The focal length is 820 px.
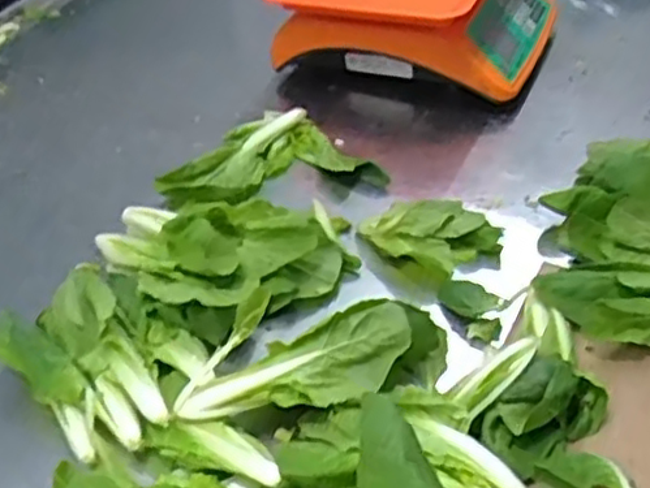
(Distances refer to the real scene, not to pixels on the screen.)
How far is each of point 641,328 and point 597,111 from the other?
0.33 m

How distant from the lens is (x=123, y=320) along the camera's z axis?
0.66 m

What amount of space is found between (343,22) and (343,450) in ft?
1.59

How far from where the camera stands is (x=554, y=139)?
0.82 m

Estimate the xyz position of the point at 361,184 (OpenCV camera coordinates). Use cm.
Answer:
(3.6, -5.8, 79.7)

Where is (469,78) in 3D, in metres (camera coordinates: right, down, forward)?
(0.148, -0.169, 0.832)

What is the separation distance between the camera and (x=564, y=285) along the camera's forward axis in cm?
62.8

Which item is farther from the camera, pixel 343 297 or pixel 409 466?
pixel 343 297

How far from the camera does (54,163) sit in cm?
87.1

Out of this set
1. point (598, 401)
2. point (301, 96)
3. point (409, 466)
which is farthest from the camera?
point (301, 96)

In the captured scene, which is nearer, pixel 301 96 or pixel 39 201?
pixel 39 201

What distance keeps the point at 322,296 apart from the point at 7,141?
0.44m

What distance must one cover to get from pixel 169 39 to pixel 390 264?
0.53 metres

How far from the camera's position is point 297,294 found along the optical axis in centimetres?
66.6

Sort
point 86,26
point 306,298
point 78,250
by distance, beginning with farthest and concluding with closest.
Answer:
point 86,26, point 78,250, point 306,298

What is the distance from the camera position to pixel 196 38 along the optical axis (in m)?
1.07

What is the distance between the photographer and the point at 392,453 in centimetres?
25.5

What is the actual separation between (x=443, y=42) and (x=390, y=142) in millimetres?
114

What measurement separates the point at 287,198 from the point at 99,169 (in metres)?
0.20

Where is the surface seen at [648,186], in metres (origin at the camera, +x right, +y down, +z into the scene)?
(0.258, -0.046, 0.643)

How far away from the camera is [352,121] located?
3.067ft

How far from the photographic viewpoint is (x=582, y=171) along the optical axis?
75.7cm

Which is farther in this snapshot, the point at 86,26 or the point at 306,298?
the point at 86,26
